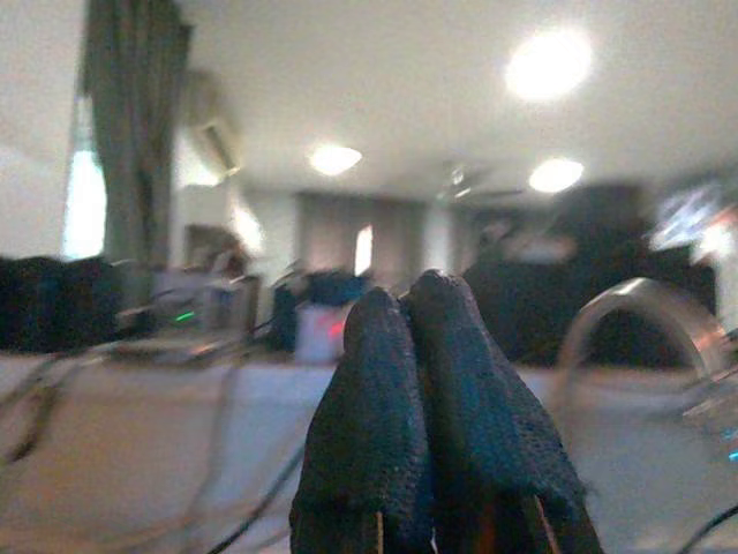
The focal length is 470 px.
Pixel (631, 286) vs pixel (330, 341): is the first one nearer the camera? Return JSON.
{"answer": true}
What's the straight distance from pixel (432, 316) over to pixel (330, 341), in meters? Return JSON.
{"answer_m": 0.465}
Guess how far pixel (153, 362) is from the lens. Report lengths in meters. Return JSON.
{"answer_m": 0.425}
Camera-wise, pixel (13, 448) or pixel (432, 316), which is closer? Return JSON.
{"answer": "pixel (432, 316)"}
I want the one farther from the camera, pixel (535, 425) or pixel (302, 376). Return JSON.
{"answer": "pixel (302, 376)"}
